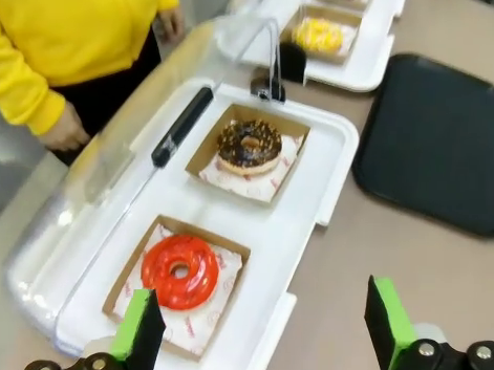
<question>How about the donut at (186, 253), does it exceed 14 centimeters across?
A: No
B: Yes</question>
<answer>A</answer>
<question>From the camera, how far is the cardboard tray at (235, 113)?
A: 115 centimeters
B: 58 centimeters</question>
<answer>B</answer>
<question>hey which is further back, the black tray at (435, 155) or the donut at (186, 253)
A: the donut
B: the black tray</question>
<answer>B</answer>
